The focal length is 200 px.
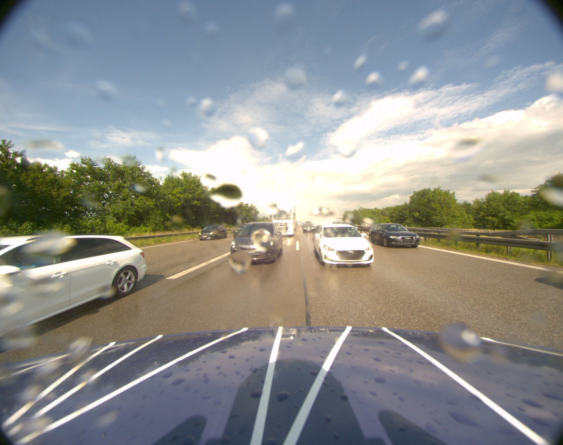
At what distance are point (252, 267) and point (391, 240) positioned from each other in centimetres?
844

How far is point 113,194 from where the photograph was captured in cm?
2366

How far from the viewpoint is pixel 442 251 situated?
10.5m

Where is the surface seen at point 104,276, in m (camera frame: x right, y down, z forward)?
(-3.48, 1.07, 3.93)

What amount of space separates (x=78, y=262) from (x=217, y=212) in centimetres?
4402

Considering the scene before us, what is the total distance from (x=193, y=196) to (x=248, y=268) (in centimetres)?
2669

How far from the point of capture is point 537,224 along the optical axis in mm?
28537

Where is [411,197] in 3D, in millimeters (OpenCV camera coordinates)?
(40102, -7564, 62595)

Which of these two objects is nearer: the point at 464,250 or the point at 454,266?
the point at 454,266

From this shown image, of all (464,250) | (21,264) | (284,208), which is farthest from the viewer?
(284,208)

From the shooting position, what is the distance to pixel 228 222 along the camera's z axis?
47.4m

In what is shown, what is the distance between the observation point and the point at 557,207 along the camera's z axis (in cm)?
2875

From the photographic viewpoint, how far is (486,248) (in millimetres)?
9340

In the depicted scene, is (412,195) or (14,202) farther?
(412,195)

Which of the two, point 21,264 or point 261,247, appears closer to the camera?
point 21,264

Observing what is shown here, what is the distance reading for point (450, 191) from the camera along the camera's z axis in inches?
1937

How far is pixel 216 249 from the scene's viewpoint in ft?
44.4

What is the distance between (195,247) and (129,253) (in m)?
10.3

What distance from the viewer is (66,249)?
11.5 feet

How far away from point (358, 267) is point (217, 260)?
6.10 meters

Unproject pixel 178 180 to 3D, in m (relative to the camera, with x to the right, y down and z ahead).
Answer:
(-15.36, -6.23, 30.19)

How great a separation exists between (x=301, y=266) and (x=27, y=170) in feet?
75.2

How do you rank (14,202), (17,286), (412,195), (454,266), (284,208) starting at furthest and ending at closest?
(412,195) > (284,208) > (14,202) > (454,266) > (17,286)
